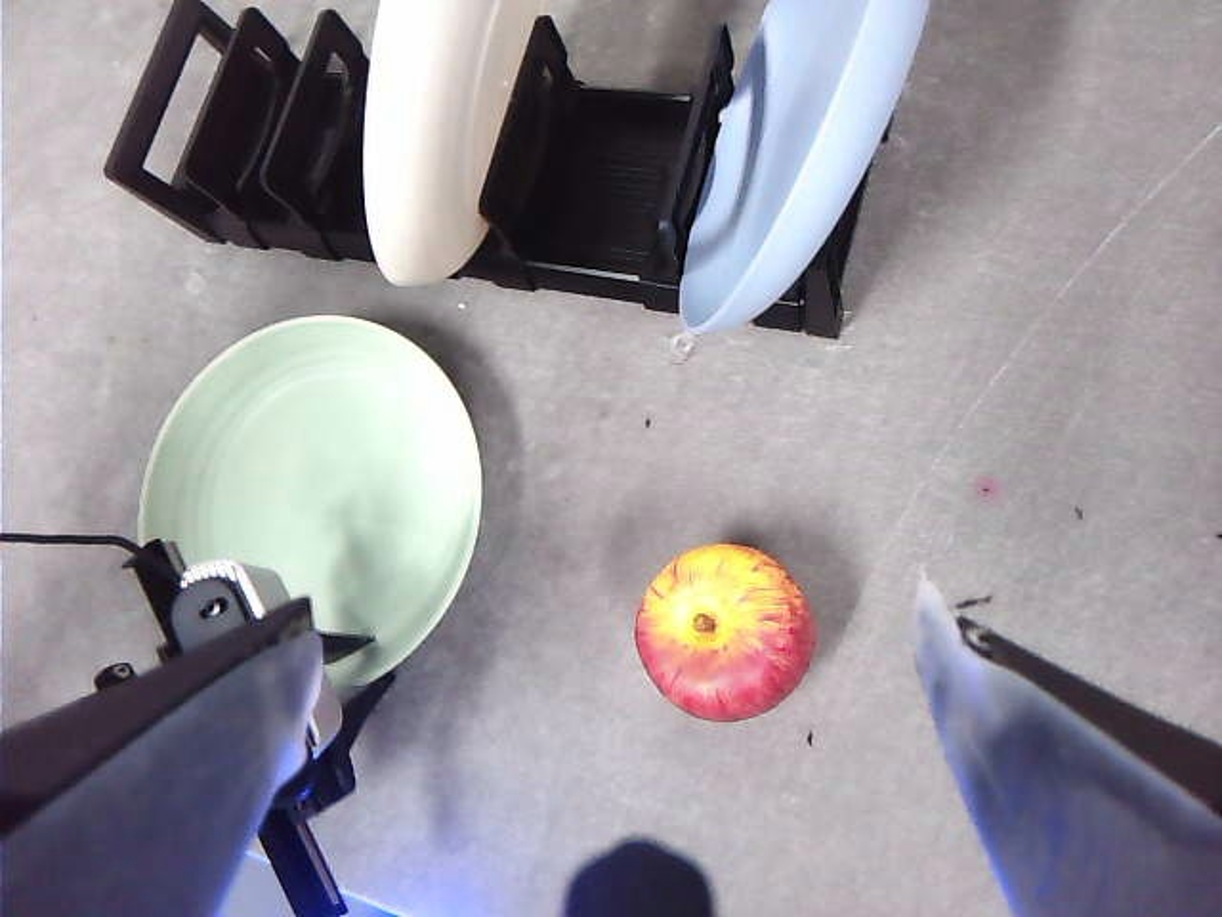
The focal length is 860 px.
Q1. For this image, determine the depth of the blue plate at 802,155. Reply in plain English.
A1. Measured from the camera, the blue plate at 802,155 is 10.8 inches away.

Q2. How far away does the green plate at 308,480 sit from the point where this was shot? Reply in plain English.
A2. The green plate at 308,480 is at a depth of 18.8 inches.

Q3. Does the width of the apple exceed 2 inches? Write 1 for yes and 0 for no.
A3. 1

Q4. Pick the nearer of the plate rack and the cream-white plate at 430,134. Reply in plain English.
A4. When the plate rack and the cream-white plate at 430,134 are compared by distance to the camera, the closer is the cream-white plate.

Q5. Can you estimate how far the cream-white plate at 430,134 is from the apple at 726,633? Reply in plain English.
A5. Taking depth into account, the apple and the cream-white plate at 430,134 are 8.6 inches apart.

